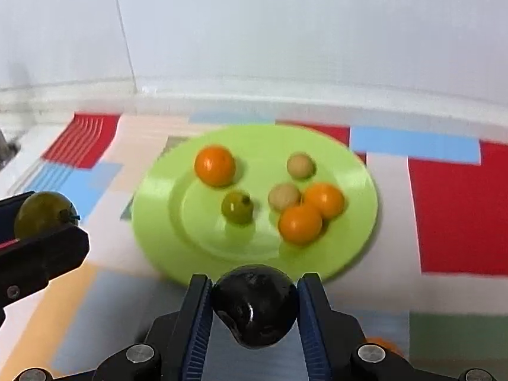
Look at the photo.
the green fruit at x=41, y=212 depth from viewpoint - 4.9 in.
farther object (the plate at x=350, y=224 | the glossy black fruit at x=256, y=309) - The plate.
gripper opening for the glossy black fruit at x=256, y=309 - 1.0 in.
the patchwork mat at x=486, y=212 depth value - 12.0 in.
